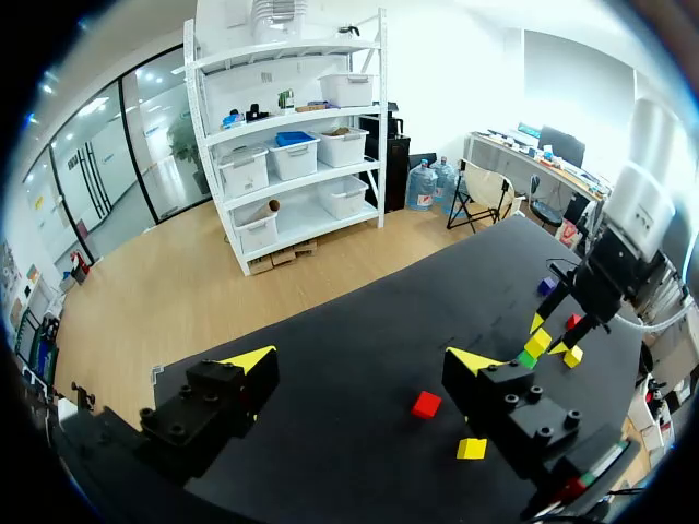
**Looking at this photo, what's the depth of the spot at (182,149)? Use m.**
Maybe 1.791 m.

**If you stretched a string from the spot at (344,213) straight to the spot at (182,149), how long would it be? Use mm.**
2152 mm

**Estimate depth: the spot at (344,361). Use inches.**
It's roughly 13.4 in from the lens.

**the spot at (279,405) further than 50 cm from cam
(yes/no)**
no

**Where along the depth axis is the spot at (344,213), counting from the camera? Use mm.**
Approximately 1669 mm.

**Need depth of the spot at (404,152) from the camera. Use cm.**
Roughly 168.7 cm.

